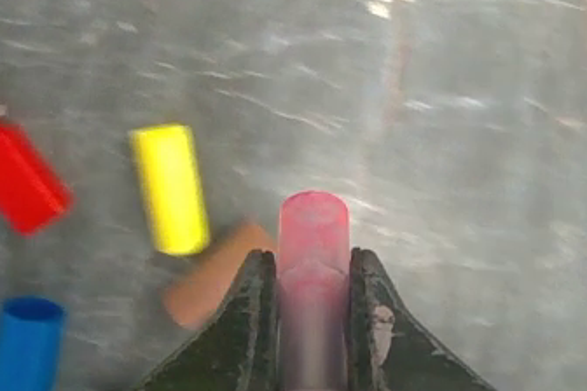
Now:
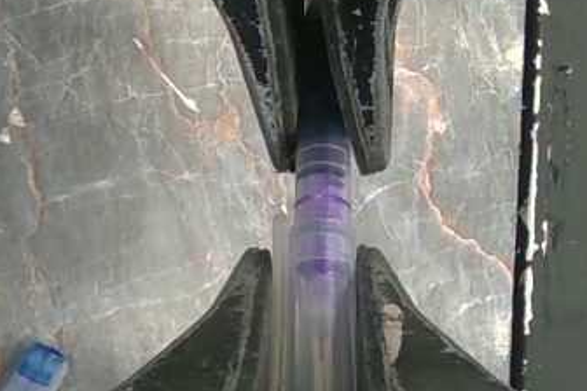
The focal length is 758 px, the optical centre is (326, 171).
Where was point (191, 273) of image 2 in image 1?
[530, 242]
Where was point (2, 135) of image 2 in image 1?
[374, 4]
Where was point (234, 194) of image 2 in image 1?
out of view
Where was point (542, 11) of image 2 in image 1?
out of view
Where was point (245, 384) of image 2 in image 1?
on the gripper
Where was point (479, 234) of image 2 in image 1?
out of view
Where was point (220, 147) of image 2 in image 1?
out of view
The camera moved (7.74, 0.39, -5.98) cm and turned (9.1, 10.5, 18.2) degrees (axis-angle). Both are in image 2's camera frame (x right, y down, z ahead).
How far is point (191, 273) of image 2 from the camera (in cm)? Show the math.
In image 1: (530, 242)
Lens distortion: small
Corrected for the turn = (530, 242) rotated by (-9.1, -10.5, -18.2) degrees = (422, 314)
Disparity in x = 422 - 191 = 231 px
Pixels from centre = 422 - 326 = 96 px
Depth = (focal length * move right - pixels from centre * move ahead) / disparity = (758 * 7.74 - 96 * (-5.98)) / 231 = (5866.92 - (-574.08)) / 231 = 6441 / 231 = 27.9 cm
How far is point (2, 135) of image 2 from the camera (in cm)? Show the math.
In image 1: (374, 4)
Lens distortion: small
Corrected for the turn = (374, 4) rotated by (-9.1, -10.5, -18.2) degrees = (202, 140)
Disparity in x = 202 - 2 = 200 px
Pixels from centre = 202 - 326 = -124 px
Depth = (focal length * move right - pixels from centre * move ahead) / disparity = (758 * 7.74 - (-124) * (-5.98)) / 200 = (5866.92 - 741.52) / 200 = 5125.4 / 200 = 25.6 cm
